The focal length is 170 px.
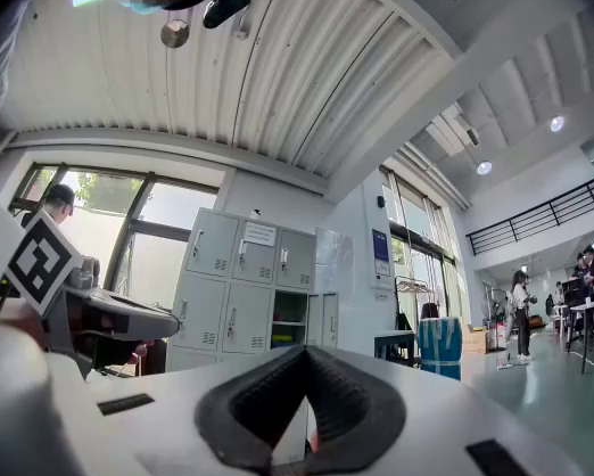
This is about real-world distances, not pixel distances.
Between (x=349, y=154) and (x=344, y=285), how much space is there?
1.376 metres

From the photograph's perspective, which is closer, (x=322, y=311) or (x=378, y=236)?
(x=322, y=311)

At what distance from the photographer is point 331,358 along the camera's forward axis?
3.26 inches

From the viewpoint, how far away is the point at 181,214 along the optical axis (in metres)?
1.654

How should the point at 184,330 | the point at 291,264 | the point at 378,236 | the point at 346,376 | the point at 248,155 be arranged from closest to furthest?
the point at 346,376
the point at 184,330
the point at 291,264
the point at 248,155
the point at 378,236

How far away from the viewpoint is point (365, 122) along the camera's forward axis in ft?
4.708

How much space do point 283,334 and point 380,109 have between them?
7.107 ft

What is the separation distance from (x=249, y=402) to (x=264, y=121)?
1943 mm

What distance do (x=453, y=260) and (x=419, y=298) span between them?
2637 mm

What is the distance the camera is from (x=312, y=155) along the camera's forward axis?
189.4 cm

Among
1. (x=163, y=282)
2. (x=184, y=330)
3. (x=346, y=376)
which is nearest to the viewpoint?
(x=346, y=376)

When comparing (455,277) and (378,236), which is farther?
(455,277)

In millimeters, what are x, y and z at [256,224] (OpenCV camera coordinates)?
(-288, -95, 1221)

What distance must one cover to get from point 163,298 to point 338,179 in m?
2.146

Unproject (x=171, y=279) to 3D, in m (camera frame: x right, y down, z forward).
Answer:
(-1.153, 0.350, 1.361)

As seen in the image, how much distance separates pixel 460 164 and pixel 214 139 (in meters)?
6.182

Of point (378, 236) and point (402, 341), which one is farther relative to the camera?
point (378, 236)

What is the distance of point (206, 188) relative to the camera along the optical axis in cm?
188.2

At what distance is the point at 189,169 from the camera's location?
1.713 m

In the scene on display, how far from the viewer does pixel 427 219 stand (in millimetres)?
4032

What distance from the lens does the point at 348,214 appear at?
7.398 feet

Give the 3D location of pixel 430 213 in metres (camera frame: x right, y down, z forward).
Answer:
(3.867, -0.808, 4.209)

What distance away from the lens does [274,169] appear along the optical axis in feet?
6.271
